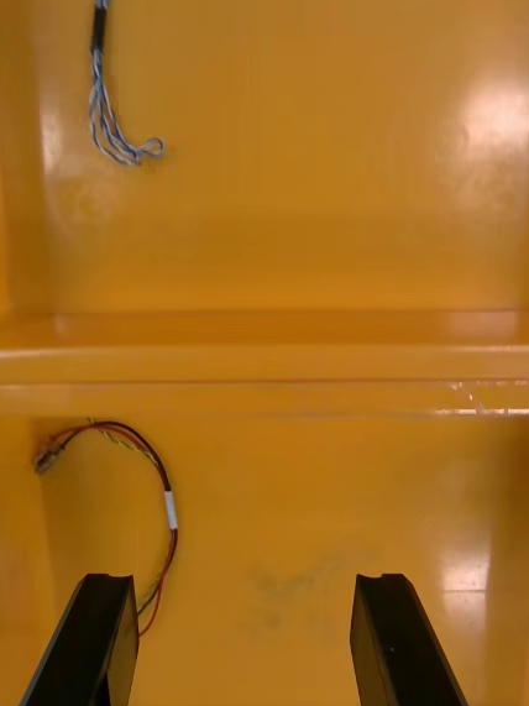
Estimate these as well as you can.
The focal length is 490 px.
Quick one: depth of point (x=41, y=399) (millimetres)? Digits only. 202
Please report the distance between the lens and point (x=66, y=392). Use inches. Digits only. 7.9
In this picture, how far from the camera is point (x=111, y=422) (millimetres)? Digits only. 272
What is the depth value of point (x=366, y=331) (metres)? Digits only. 0.224
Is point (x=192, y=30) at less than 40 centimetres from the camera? yes
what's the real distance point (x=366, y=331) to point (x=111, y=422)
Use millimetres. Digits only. 149
